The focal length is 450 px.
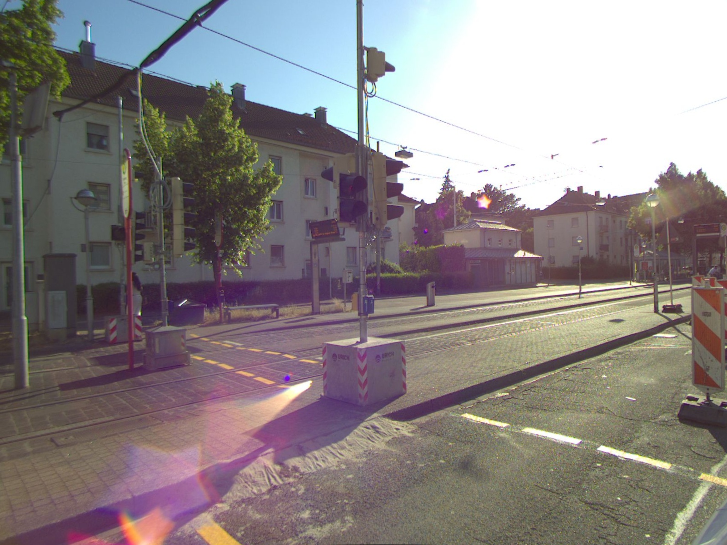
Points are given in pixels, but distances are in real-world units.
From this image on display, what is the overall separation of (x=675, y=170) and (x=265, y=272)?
56.4 metres

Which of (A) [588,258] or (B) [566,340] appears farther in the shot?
(A) [588,258]

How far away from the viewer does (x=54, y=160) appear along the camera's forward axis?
22.2 m

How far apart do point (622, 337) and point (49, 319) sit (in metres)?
13.0

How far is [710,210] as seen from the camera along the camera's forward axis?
178ft

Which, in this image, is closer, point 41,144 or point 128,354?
point 128,354

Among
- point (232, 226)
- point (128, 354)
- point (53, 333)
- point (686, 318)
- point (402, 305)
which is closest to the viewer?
point (128, 354)

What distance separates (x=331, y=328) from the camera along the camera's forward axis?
1341 centimetres

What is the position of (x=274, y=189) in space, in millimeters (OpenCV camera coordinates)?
(-2975, -2717, 15361)

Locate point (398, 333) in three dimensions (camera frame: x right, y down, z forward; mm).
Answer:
(882, 1457, 11146)

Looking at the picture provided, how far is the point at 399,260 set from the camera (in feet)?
124

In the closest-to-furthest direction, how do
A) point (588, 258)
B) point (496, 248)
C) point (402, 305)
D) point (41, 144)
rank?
point (402, 305)
point (41, 144)
point (496, 248)
point (588, 258)

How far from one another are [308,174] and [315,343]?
24476 mm

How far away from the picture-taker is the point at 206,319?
1484cm

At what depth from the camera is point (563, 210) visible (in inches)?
2779

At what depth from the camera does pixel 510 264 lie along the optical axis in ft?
138

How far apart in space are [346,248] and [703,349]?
27.4 meters

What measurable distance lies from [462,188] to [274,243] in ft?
153

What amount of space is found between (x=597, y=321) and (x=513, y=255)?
31794 millimetres

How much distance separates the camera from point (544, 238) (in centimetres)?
7335

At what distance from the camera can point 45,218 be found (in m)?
22.4

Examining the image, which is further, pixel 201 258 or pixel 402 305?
pixel 402 305

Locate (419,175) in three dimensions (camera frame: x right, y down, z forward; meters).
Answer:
(2.28, -3.81, 18.25)
